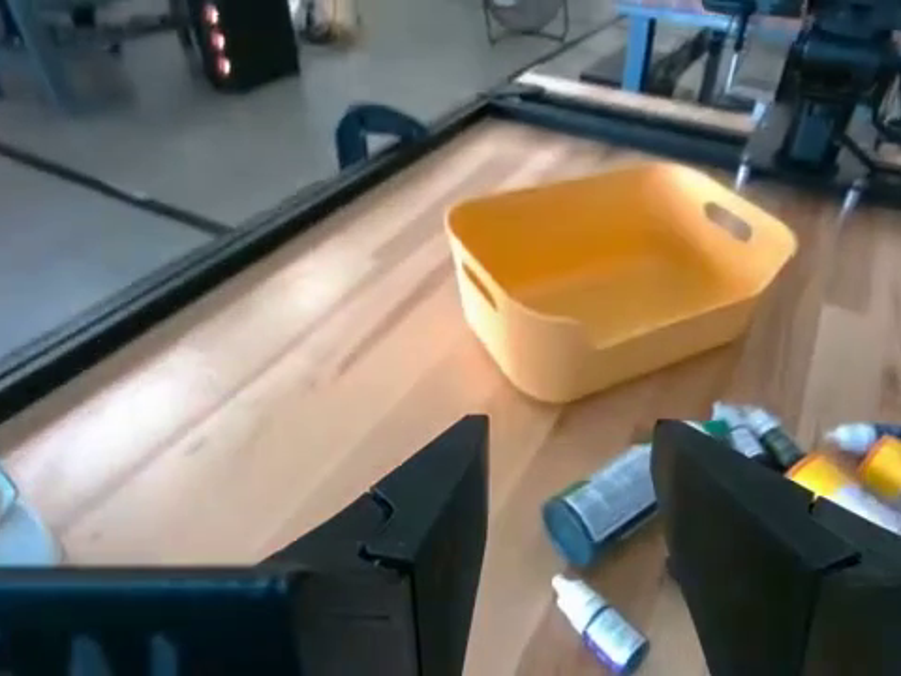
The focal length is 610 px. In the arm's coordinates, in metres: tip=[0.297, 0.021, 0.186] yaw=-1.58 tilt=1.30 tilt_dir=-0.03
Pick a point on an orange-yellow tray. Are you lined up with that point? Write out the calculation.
Orange-yellow tray: at (607, 273)
Spot straight below the gripper: below the image
Offset right in the image ≈ 0.068 m
Offset up in the image ≈ 0.360 m
Image right, in the arm's axes = (cos(yaw), sin(yaw)) = (cos(-1.58), sin(-1.58)) = (-0.009, -1.000)
Image up, in the arm's axes = (-sin(yaw), cos(yaw)) = (1.000, -0.009)
Move = offset right · image right + offset up · image up = 0.068 · (-0.009, -1.000) + 0.360 · (1.000, -0.009) = (0.359, -0.071) m
New position = tip + move = (0.297, 0.021) + (0.359, -0.071) = (0.656, -0.050) m
Length of the move = √(0.359² + (-0.071)²) = 0.366 m
Lined up (within 0.02 m)? 0.366 ≥ 0.02, so no
